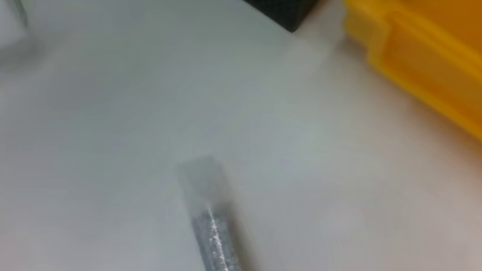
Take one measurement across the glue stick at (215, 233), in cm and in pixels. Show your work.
Real size: about 1.3 cm
Edges: (196, 239), (231, 230)
Size in the image = sqrt((231 - 196)^2 + (239 - 230)^2) = 36 px
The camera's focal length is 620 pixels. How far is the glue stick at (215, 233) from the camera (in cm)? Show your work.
Distance = focal length * real size / size in the image = 620 * 1.3 / 36 = 22.4 cm
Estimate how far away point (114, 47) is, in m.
0.240
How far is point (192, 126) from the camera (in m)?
0.231
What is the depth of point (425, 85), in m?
0.200
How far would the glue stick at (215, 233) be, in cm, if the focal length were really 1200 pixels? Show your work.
Distance = focal length * real size / size in the image = 1200 * 1.3 / 36 = 43.3 cm
